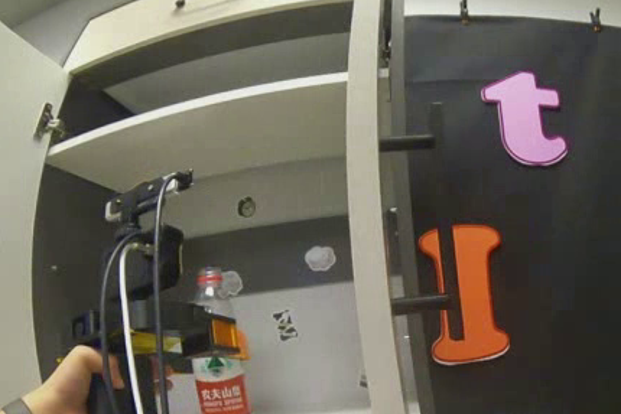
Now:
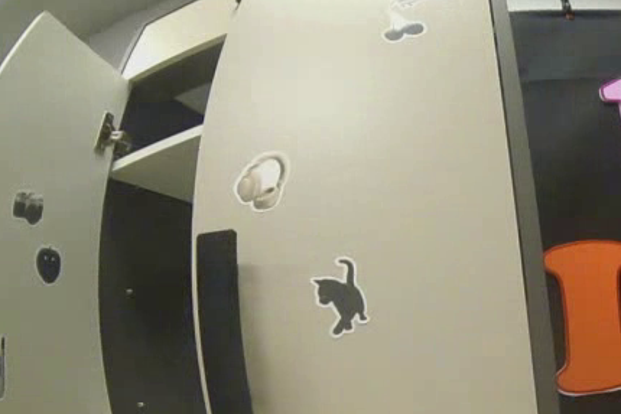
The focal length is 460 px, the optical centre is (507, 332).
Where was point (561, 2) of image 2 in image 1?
[459, 8]
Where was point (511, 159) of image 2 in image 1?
[392, 153]
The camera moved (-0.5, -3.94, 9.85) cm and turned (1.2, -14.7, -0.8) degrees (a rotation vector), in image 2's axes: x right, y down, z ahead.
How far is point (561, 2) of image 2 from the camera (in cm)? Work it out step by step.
Match in image 1: (459, 8)
Lens distortion: too large to triangulate
Depth ≈ 88.6 cm
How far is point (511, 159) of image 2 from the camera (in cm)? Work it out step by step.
Match in image 1: (392, 153)
Lens distortion: too large to triangulate
Depth ≈ 36.4 cm
